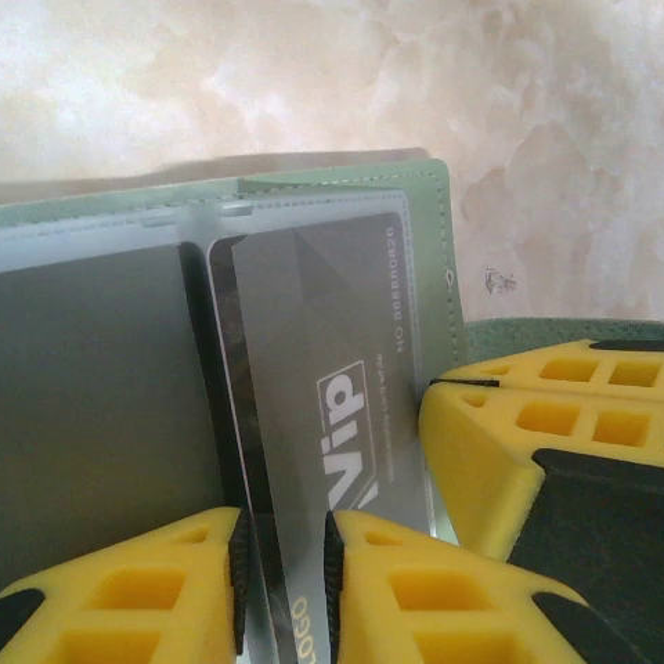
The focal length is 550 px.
- gripper tip distance to the black credit card at (334, 346): 1.4in
- TCP line-up move for the sage-green card holder at (437, 249): Right by 1.4in, up by 1.3in
- remaining stroke from the gripper tips to the sage-green card holder at (437, 249): 2.3in
